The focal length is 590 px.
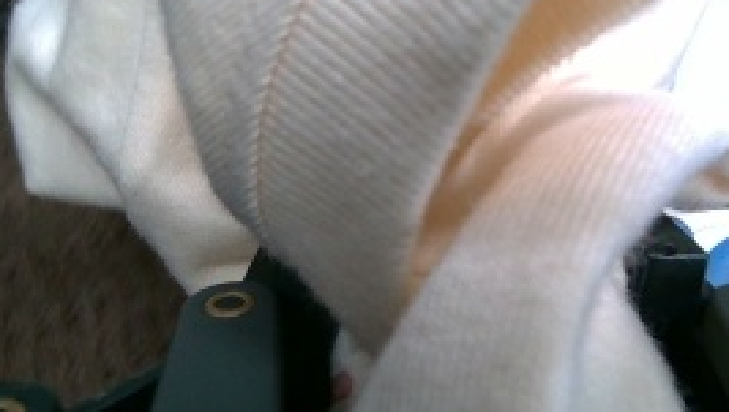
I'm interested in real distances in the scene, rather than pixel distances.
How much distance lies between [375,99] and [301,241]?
2.2 cm

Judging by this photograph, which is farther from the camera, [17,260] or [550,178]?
[17,260]

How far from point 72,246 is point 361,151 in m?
0.225

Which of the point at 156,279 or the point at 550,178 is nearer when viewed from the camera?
the point at 550,178

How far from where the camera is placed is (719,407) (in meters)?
0.068

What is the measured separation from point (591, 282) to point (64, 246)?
0.803 ft

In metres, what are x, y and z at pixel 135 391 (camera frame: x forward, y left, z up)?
(0.075, 0.028, -0.023)

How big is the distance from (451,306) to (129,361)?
0.213 metres

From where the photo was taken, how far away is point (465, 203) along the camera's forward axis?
0.073 m

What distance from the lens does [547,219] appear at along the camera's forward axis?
63mm

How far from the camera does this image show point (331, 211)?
7.1 centimetres

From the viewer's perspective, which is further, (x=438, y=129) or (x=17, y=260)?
(x=17, y=260)

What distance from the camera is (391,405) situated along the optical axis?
0.199 ft

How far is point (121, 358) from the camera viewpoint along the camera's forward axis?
243 mm

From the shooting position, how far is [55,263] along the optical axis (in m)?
0.252

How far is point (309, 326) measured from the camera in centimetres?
8.4

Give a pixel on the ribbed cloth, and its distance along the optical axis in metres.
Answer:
(435,145), 0.064 metres

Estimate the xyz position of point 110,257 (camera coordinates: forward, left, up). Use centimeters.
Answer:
(25.5, 10.6, -2.2)
